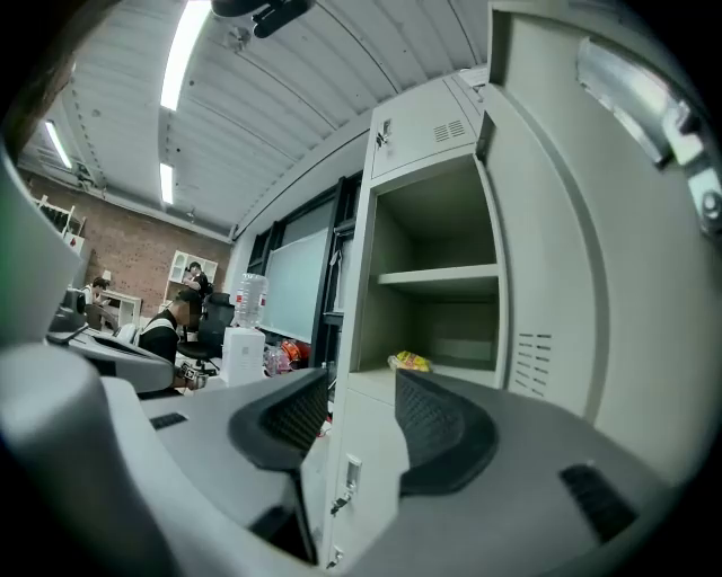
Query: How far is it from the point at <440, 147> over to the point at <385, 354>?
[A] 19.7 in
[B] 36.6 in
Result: A
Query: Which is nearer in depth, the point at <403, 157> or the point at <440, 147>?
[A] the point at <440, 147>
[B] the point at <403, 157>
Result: A
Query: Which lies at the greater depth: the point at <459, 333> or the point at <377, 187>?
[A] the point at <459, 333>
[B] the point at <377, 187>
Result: A
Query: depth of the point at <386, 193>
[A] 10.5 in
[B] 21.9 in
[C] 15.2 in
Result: C
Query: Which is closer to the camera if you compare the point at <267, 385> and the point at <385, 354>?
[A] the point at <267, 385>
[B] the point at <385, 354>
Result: A
